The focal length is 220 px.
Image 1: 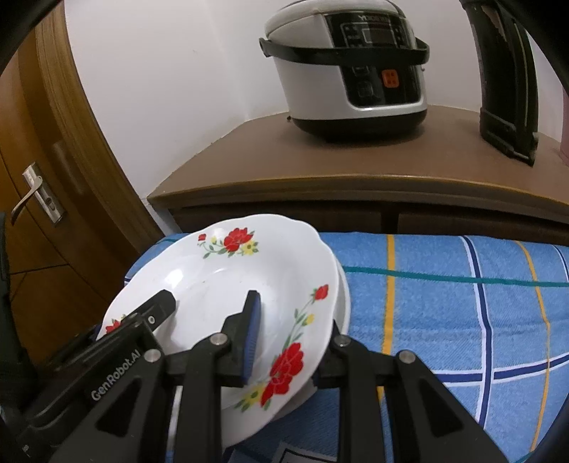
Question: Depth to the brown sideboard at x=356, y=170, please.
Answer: 7.6 in

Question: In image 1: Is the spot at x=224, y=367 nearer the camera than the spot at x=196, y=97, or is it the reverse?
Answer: the spot at x=224, y=367

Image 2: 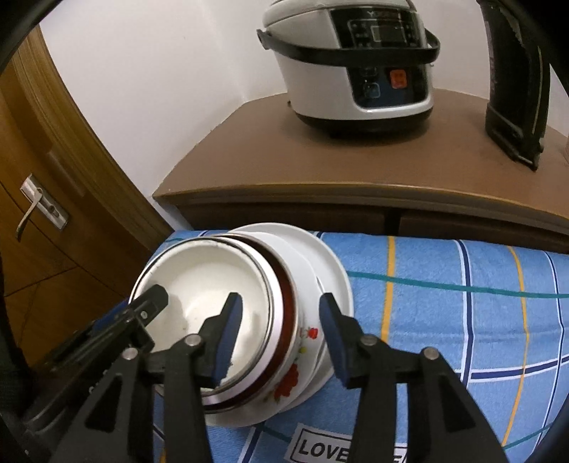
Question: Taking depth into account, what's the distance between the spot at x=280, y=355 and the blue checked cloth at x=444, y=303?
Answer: 5.8 in

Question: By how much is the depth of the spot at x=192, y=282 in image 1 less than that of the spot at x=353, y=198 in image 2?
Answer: 1.4 in

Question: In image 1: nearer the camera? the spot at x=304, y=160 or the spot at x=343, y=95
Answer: the spot at x=343, y=95

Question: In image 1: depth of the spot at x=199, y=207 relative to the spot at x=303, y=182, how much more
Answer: 3.8 in

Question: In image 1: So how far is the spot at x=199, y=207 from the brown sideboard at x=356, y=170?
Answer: 8.9 in

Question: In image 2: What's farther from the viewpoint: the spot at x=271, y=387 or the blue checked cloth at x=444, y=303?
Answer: the blue checked cloth at x=444, y=303

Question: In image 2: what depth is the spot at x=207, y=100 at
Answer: 16.1 in

